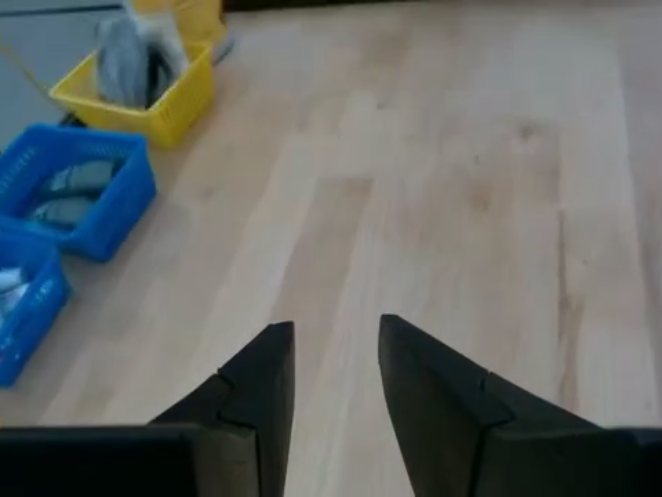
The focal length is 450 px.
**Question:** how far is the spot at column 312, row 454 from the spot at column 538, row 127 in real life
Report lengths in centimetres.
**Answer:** 31.1 cm

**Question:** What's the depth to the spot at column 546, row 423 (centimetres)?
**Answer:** 6.1 cm

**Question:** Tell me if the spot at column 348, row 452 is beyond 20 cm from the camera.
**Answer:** yes

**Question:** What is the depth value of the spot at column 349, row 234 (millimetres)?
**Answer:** 352 mm

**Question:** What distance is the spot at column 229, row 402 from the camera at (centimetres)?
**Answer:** 6.3 cm

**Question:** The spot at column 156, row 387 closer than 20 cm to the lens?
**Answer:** no

